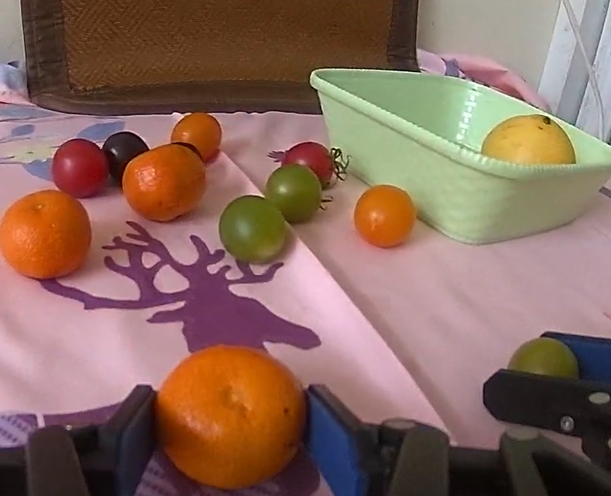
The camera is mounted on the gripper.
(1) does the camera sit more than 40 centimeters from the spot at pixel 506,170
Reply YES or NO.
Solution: NO
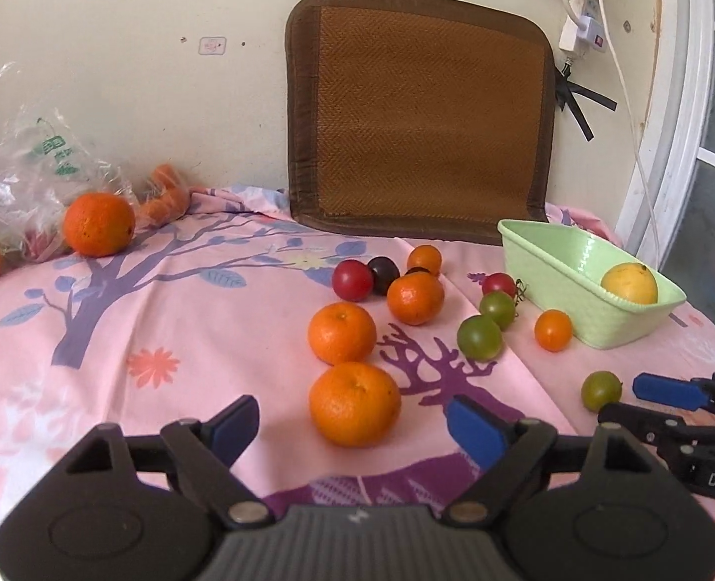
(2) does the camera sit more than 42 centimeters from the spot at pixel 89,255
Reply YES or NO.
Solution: NO
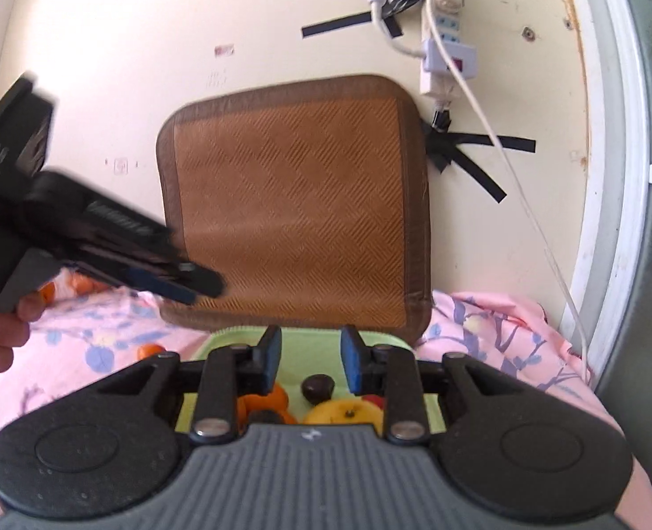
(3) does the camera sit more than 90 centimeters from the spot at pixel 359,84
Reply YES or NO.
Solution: NO
